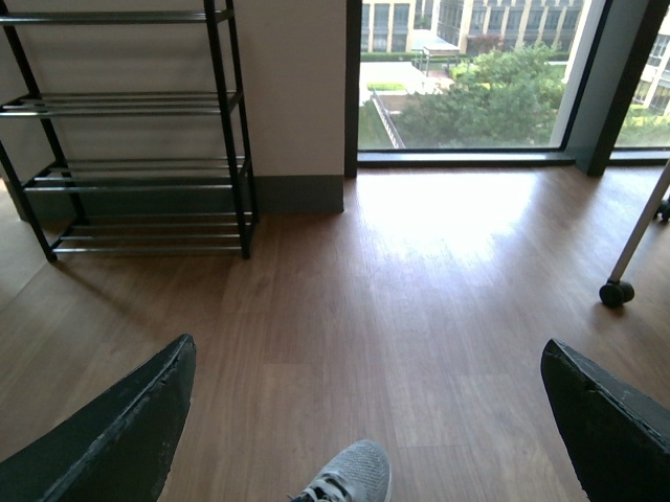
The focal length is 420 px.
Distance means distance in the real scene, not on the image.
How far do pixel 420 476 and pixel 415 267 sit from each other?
0.516 metres

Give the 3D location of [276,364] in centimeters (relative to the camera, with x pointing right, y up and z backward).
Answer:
(-10.6, -19.7, -75.6)

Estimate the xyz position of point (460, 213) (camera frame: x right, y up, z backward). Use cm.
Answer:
(36.9, 12.5, -123.4)

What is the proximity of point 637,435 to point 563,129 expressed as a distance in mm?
1729

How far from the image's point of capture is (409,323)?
2.765 ft

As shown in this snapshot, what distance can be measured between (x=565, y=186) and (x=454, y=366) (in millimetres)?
958

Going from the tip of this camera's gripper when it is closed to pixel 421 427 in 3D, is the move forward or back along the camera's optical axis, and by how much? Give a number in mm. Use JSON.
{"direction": "forward", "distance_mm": 549}

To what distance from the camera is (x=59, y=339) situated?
0.799 m

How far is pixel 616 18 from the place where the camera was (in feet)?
4.153

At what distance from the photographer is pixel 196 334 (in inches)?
32.26

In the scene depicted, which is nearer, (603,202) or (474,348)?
(474,348)

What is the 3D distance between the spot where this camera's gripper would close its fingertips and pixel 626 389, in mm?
53

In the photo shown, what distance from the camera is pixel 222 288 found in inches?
37.10

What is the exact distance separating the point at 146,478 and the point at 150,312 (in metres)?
0.869

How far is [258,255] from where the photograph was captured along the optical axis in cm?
105.5

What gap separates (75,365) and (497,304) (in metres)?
0.834

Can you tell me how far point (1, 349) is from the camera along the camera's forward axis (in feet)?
2.536

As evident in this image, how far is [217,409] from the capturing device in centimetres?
67.7

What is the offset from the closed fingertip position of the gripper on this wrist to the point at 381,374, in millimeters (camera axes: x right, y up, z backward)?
(74, -188, -635)

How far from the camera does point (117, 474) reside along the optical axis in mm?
69

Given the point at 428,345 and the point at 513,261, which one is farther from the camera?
the point at 513,261

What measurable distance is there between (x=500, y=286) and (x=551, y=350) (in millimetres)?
913

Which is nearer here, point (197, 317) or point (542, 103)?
point (197, 317)

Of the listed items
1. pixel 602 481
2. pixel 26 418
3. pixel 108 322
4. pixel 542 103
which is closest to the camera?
pixel 602 481

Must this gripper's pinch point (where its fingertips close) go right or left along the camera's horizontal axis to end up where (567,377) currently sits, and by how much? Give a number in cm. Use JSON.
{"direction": "right", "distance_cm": 4.2}

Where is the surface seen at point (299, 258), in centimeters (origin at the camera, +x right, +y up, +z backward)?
(-8.8, -0.7, -104.2)

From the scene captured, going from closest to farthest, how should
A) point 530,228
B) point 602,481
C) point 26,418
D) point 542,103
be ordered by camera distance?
1. point 602,481
2. point 26,418
3. point 530,228
4. point 542,103
